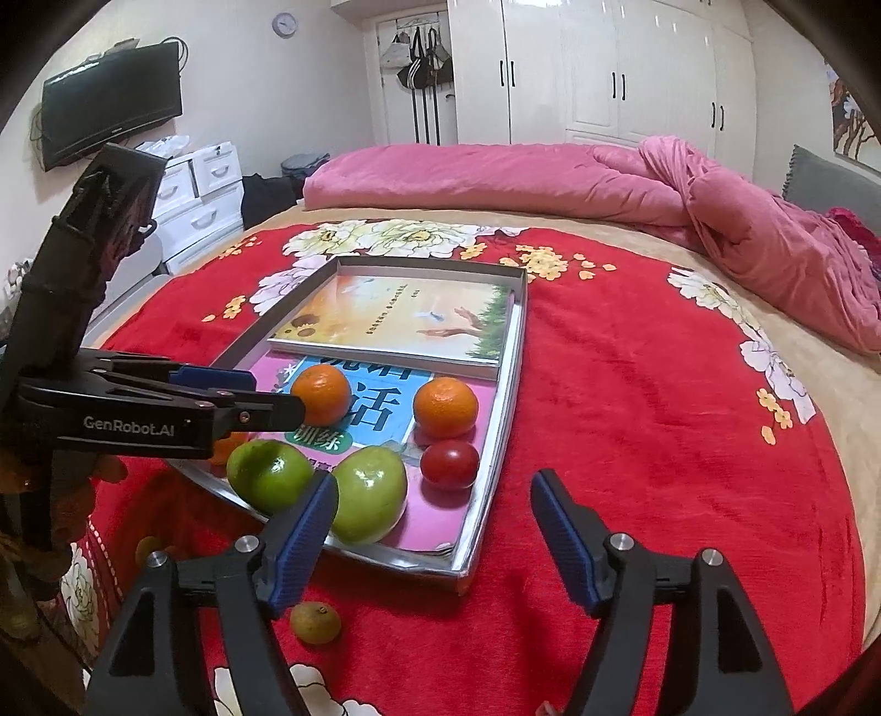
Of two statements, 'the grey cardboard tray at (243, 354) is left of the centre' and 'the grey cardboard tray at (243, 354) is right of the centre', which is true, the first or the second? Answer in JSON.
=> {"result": "the first"}
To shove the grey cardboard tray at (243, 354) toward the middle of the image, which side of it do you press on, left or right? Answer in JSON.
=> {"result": "left"}
